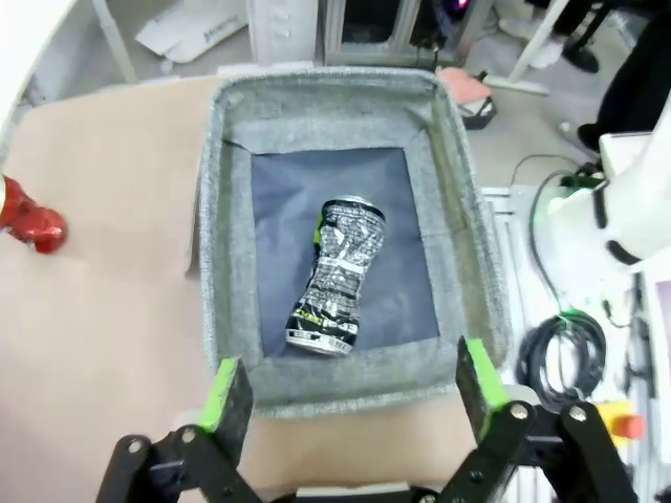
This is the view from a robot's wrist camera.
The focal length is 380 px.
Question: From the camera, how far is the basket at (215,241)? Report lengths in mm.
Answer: Its depth is about 286 millimetres.

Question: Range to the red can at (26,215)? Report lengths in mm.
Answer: Its depth is about 271 millimetres.

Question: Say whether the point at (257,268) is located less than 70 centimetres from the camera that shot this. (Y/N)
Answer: Y

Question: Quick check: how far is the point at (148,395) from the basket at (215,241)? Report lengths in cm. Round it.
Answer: About 16 centimetres.

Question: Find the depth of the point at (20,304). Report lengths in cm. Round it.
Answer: Roughly 31 centimetres.

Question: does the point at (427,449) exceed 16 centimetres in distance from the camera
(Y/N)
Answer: Y

